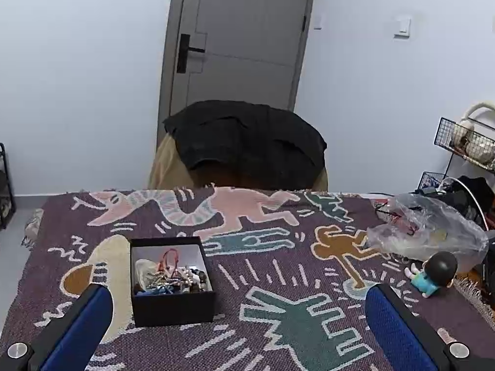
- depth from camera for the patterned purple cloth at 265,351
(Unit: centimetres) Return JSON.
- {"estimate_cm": 34.1}
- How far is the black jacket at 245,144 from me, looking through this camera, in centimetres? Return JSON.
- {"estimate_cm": 85.4}
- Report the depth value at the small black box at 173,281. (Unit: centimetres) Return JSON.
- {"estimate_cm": 36.8}
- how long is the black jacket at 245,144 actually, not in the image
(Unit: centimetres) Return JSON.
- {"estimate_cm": 48.9}
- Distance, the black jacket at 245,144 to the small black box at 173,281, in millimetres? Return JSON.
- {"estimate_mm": 562}
